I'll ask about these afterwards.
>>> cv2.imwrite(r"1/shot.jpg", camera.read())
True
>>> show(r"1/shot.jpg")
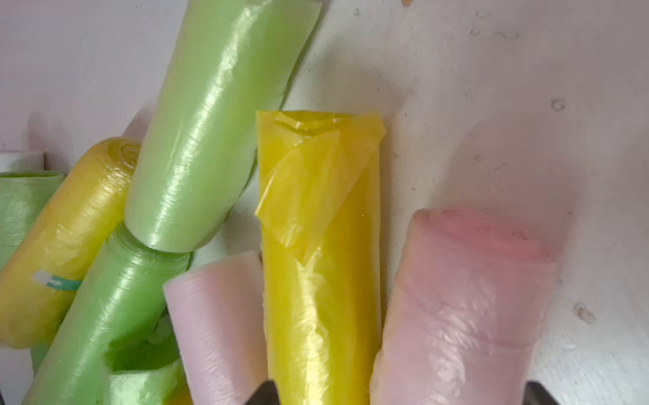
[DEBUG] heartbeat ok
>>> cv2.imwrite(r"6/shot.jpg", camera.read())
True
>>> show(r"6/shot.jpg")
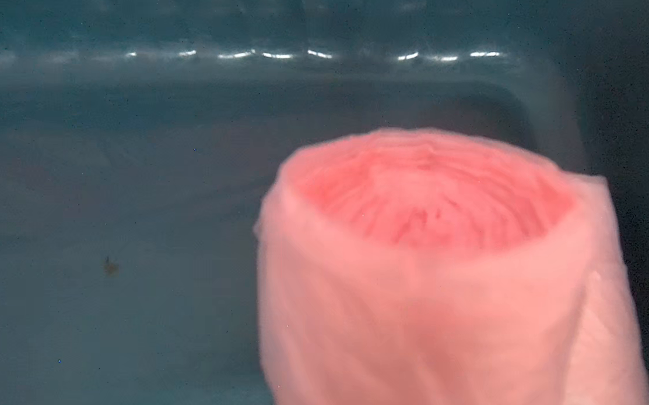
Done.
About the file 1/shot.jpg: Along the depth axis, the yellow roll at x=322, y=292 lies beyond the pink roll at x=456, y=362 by 4.1 cm.
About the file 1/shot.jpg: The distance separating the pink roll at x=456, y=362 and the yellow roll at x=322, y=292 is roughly 6.0 cm.
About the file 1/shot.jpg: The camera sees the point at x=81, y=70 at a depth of 36.7 cm.
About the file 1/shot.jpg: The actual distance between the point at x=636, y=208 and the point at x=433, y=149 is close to 7.8 cm.
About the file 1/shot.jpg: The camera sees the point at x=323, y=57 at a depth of 19.6 cm.
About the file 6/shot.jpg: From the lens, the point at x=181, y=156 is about 15.9 cm away.
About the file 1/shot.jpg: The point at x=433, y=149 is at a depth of 16.1 cm.
